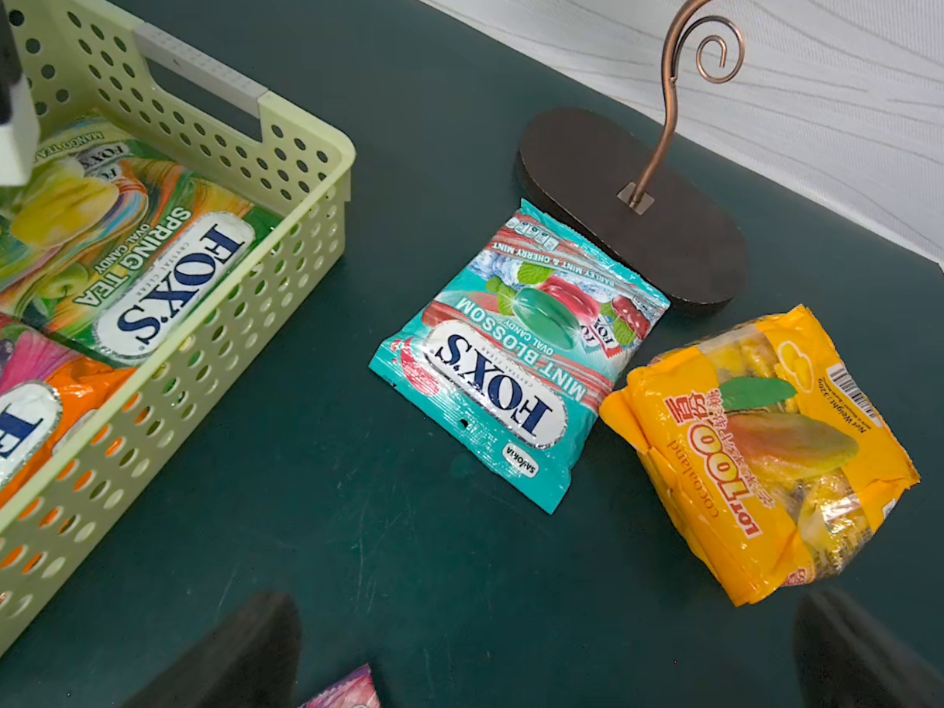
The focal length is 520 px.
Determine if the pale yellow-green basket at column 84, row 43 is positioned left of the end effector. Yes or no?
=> Yes.
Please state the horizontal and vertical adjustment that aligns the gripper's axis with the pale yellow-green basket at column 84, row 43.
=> Left by 27.3 centimetres / up by 8.8 centimetres.
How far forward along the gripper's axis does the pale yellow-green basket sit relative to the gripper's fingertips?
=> 28.0 centimetres.
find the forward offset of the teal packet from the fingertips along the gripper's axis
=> 22.7 centimetres.
